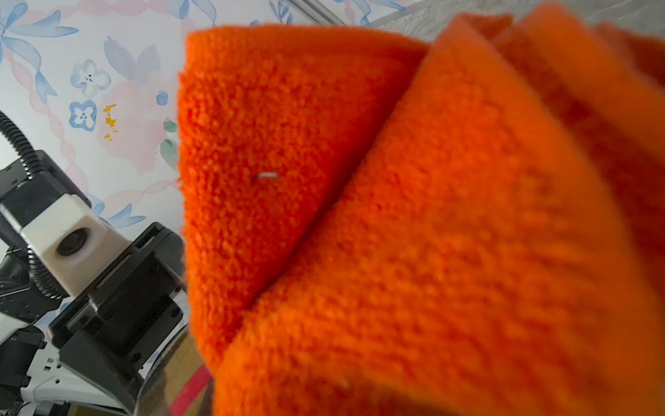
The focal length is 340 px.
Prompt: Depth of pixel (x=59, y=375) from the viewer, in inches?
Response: 16.3 in

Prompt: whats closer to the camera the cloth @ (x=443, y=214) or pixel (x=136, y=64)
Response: the cloth @ (x=443, y=214)

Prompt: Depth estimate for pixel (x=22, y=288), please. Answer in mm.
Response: 258 mm

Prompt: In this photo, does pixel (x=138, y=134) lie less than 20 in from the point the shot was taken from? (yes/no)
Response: no

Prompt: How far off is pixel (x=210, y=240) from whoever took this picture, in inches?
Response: 2.5 in

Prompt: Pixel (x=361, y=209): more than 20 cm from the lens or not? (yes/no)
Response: no

